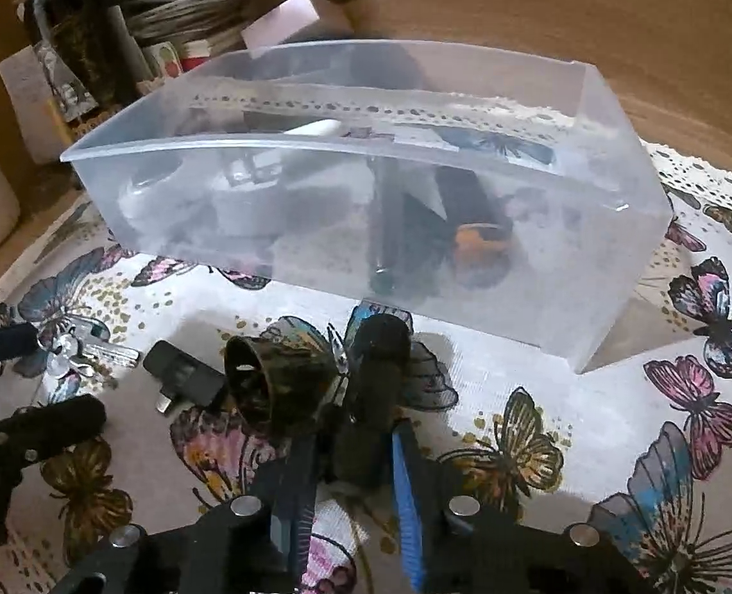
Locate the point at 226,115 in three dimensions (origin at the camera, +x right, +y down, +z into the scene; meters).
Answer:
(-0.115, -0.157, 0.297)

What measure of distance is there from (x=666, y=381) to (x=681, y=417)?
0.017m

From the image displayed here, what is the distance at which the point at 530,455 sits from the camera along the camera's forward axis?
0.116m

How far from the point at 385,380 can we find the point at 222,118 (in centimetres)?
28.1

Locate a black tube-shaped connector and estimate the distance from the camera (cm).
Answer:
(372, 398), 11.6 cm

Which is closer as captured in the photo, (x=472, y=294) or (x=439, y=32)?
(x=472, y=294)

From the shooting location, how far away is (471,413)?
12.9cm

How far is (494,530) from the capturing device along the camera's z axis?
0.216ft

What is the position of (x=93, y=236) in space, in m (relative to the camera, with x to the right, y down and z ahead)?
(-0.187, -0.047, 0.226)

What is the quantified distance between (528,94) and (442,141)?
0.233 ft

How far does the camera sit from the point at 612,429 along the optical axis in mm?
118

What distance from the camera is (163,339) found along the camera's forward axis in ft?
0.526

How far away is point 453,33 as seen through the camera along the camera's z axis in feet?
0.963

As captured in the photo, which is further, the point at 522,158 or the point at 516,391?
the point at 522,158

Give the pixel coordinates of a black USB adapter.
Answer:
(184, 377)

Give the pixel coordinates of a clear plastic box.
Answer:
[584, 295]

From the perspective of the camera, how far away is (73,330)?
0.171 meters

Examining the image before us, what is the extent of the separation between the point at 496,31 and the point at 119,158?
0.312m

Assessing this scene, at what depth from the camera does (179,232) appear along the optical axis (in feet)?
0.574

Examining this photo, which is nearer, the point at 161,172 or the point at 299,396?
the point at 299,396
